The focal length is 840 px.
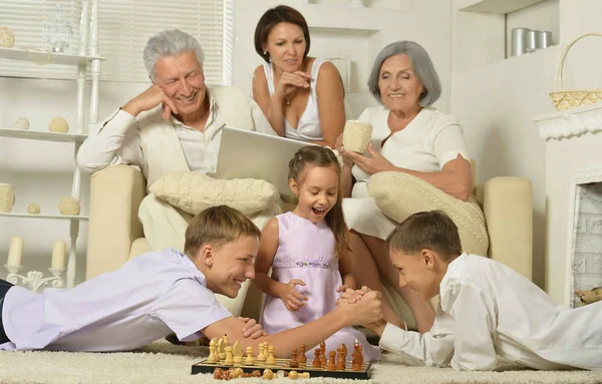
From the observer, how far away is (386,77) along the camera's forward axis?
3123mm

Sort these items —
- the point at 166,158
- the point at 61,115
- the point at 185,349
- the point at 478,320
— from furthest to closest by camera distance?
the point at 61,115 → the point at 166,158 → the point at 185,349 → the point at 478,320

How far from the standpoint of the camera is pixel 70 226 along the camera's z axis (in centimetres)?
383

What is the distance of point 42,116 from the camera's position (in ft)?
13.4

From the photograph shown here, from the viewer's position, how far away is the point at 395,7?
4293 millimetres

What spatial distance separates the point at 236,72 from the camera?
405 centimetres

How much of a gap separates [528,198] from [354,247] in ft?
1.92

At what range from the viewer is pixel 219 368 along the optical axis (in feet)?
5.43

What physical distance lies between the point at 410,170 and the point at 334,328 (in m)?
1.02

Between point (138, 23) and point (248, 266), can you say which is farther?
point (138, 23)

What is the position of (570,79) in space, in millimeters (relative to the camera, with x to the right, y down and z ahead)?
(1052, -439, 3281)

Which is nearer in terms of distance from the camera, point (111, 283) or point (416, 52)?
point (111, 283)

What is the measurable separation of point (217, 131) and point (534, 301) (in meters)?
1.49

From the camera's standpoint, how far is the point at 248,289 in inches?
103

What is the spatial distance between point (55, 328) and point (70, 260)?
1741 mm

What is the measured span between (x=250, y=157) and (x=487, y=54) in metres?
1.97

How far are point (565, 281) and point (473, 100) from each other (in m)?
1.53

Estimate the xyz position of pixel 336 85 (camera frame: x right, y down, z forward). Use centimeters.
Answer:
(14, -42, 333)

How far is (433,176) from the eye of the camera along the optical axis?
9.19 ft

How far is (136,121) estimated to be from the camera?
3.09 m

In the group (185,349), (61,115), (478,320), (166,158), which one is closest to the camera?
(478,320)

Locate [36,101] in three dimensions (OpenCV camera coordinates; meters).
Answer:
(-1.29, -0.44, 4.09)

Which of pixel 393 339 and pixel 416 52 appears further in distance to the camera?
pixel 416 52
